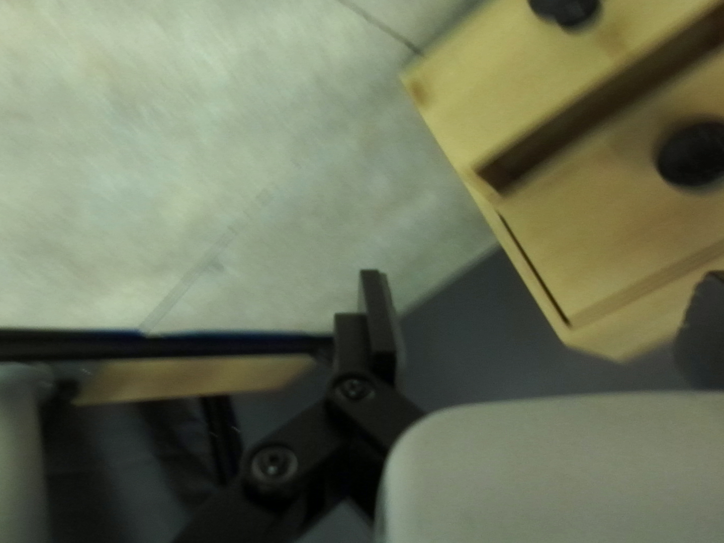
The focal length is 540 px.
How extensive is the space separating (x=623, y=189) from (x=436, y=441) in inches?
8.72

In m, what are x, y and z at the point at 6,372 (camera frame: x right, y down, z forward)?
(-0.263, 0.075, 0.377)

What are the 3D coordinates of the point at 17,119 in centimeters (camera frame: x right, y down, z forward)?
(-15.1, -6.7, 22.5)

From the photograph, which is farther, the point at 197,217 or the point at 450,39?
the point at 197,217

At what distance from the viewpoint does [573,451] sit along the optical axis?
0.075 metres

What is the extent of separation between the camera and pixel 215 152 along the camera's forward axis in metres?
0.291

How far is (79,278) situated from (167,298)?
7.6 centimetres

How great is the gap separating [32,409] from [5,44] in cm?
28.5

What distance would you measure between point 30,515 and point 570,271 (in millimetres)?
366

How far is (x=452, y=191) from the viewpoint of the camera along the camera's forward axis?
43.2 cm

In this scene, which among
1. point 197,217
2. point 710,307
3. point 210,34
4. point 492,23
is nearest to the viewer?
point 710,307

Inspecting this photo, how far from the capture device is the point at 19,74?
20.8 cm

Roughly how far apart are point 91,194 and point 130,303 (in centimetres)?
13.2

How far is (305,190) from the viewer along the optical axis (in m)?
0.353

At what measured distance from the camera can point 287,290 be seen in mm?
471

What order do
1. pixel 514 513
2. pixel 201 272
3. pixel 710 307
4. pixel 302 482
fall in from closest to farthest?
pixel 514 513 → pixel 302 482 → pixel 710 307 → pixel 201 272

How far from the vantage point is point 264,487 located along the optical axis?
9.1 centimetres

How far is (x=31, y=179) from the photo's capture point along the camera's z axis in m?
0.256

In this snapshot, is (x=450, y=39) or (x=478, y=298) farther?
(x=478, y=298)

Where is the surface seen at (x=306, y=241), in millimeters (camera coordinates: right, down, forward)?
(-43, -23, 413)

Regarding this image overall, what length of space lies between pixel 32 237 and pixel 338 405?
265 mm

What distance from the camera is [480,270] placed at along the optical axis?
0.611 m
